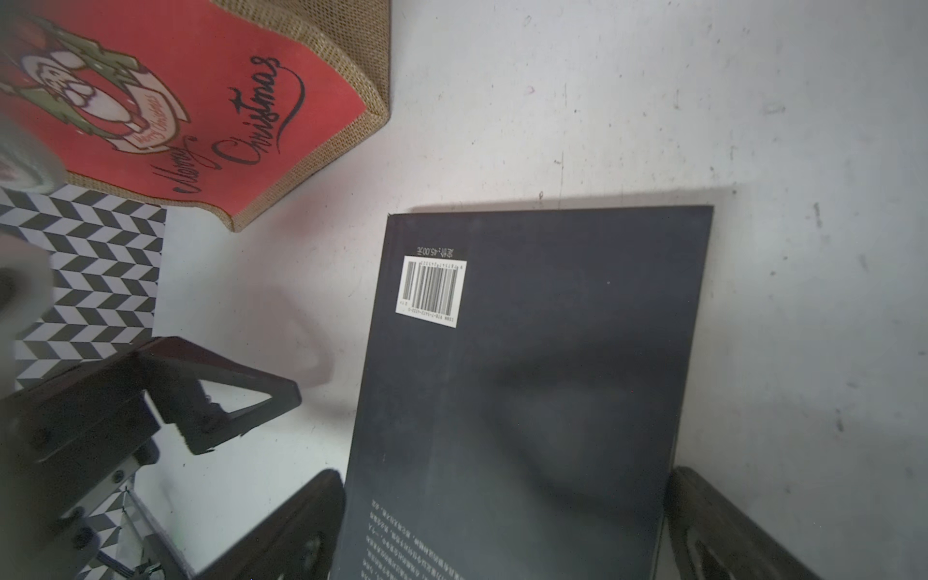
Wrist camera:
Could you check if the bag near <198, 103> is to the left or right of the black book near <533, 323> in this image?
=> left
Toward the bag near <198, 103>: does the black book near <533, 323> go closer to the camera or farther from the camera?
=> farther
can you tell me if the black book near <533, 323> is down or up from the bag near <198, 103> in the picture?
=> down
